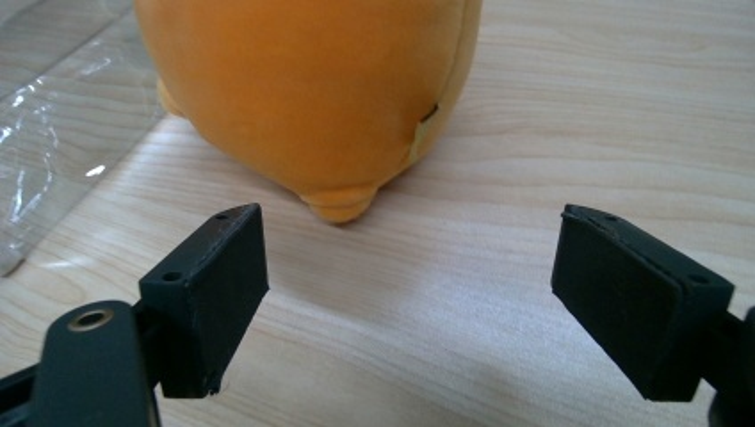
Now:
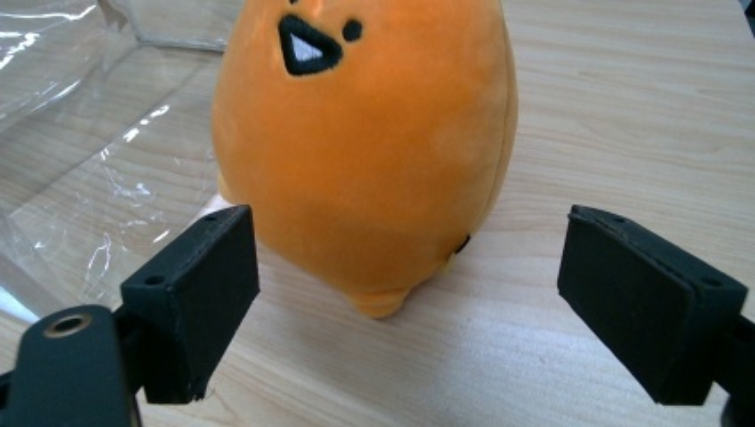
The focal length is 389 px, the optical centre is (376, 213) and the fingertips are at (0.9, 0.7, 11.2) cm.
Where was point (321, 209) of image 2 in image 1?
[259, 66]
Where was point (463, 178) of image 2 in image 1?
[424, 13]
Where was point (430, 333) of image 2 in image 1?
[402, 238]
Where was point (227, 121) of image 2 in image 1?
out of view
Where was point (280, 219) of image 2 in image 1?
[220, 92]
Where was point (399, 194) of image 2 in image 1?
[348, 38]
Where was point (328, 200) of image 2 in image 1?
[266, 53]
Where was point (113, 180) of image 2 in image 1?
[45, 111]
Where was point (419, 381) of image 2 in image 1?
[398, 288]
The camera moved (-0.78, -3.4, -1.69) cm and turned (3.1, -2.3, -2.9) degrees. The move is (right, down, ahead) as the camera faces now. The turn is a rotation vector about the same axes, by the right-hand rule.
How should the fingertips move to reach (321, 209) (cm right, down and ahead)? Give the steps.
Same point in image 1: (259, 66)
Lens distortion: small
Corrected for the turn = (259, 66) rotated by (-3.1, 2.3, 2.9) degrees = (285, 86)
Parallax in y = 86 − 209 = -123 px
Pixels from centre = 86 − 213 = -127 px
Depth = (focal length × move down − pixels from centre × move ahead) / parallax = (389 × (-3.4) − (-127) × (-1.69)) / (-123) = (-1322.6 − 214.63) / (-123) = -1537.23 / (-123) = 12.5 cm
Right of the camera = (x − centre x) × depth / focal length = (321 − 376) × 12.5 / 389 = -1.8 cm
Down from the camera = (y − centre y) × depth / focal length = (209 − 213) × 12.5 / 389 = -0.1 cm
From the fingertips = (right, down, depth) − fingertips = (-1.8, -0.1, 12.5) − (0.9, 0.7, 11.2) = (-2.7, -0.8, 1.3) cm
Would closing now pinch that exact spot? maybe
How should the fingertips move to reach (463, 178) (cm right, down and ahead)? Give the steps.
Same point in image 1: (424, 13)
Lens distortion: small
Corrected for the turn = (424, 13) rotated by (-3.1, 2.3, 2.9) degrees = (448, 41)
Parallax in y = 41 − 178 = -137 px
Pixels from centre = 41 − 213 = -172 px
Depth = (focal length × move down − pixels from centre × move ahead) / parallax = (389 × (-3.4) − (-172) × (-1.69)) / (-137) = (-1322.6 − 290.68) / (-137) = -1613.28 / (-137) = 11.8 cm
Right of the camera = (x − centre x) × depth / focal length = (463 − 376) × 11.8 / 389 = 2.6 cm
Down from the camera = (y − centre y) × depth / focal length = (178 − 213) × 11.8 / 389 = -1.1 cm
From the fingertips = (right, down, depth) − fingertips = (2.6, -1.1, 11.8) − (0.9, 0.7, 11.2) = (1.7, -1.8, 0.6) cm
Would closing now pinch that exact spot? maybe
